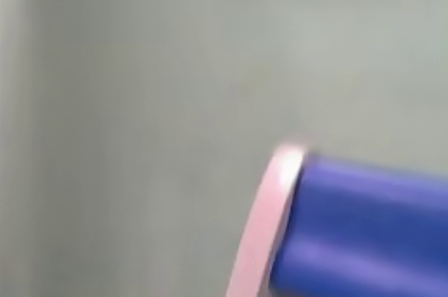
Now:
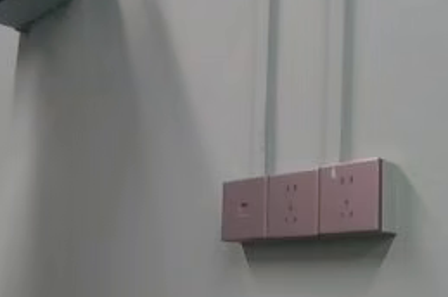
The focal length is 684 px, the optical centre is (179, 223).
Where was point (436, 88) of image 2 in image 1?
out of view
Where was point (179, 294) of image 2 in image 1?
[193, 3]
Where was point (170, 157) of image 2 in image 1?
out of view
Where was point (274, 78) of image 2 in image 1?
out of view
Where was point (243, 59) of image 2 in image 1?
out of view
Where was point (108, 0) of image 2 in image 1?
out of view
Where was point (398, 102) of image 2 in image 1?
out of view
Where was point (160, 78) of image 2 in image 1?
out of view
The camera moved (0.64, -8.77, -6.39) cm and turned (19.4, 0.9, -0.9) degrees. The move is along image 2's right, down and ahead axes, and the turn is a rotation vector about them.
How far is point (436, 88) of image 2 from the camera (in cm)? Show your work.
Same point in image 1: out of view, so can't triangulate
Estimated depth ~ 78.7 cm
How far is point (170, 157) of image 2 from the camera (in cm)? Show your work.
Same point in image 1: out of view, so can't triangulate
Estimated depth ~ 114.5 cm
